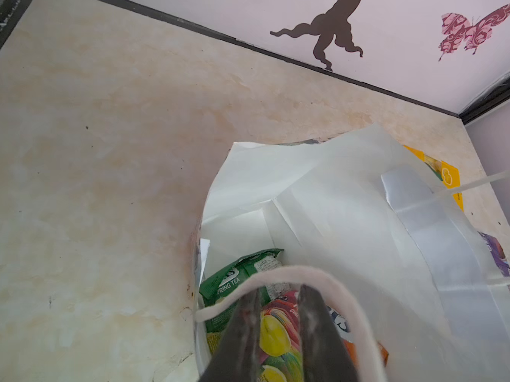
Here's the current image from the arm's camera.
[request] how far forward must the claw go to be level with the fruit-printed packet at (x=277, y=332)
A rough figure will do.
[reply] About 9 centimetres.
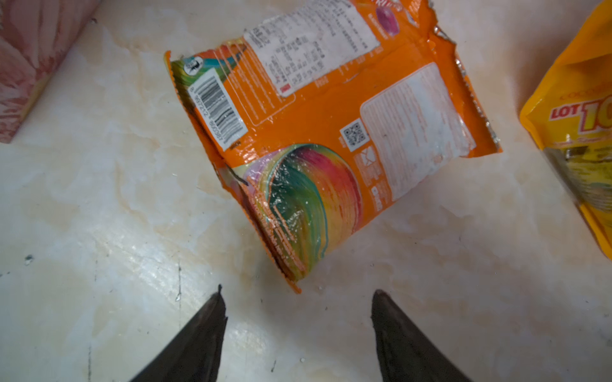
[request] how far forward must the claw go to be level with the orange packet at (x=318, y=132)
A rough figure will do.
[reply] About 4 centimetres.
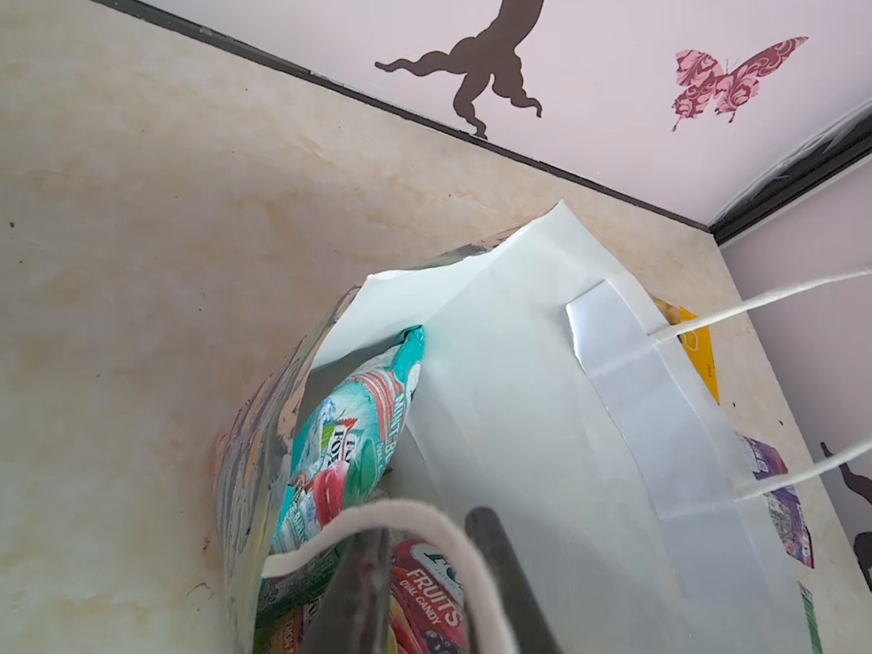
[request] how far forward must the claw go to be level with the teal snack packet at (x=359, y=425)
A rough figure will do.
[reply] About 15 centimetres.
